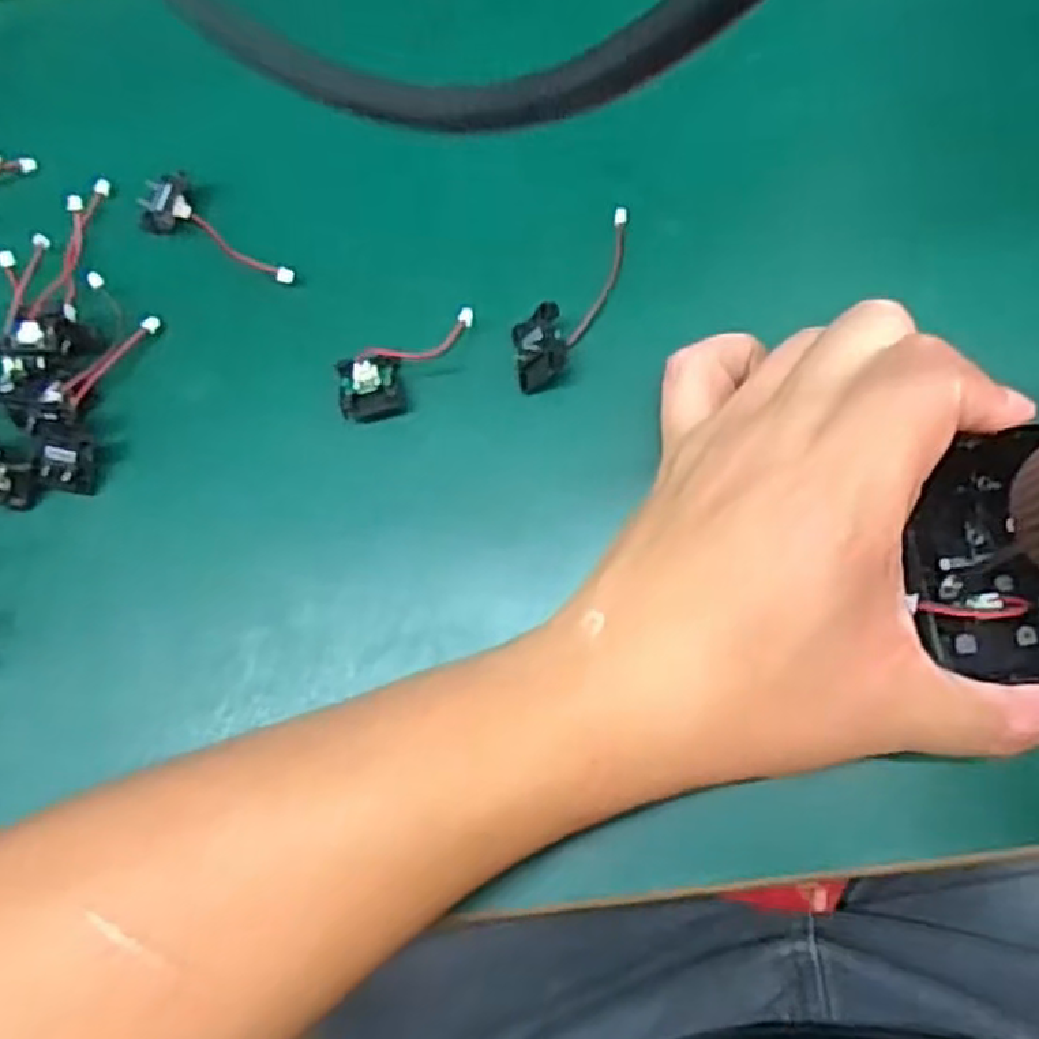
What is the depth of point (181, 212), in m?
0.358
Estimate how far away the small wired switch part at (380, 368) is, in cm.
34.6
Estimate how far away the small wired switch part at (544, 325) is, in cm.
34.2
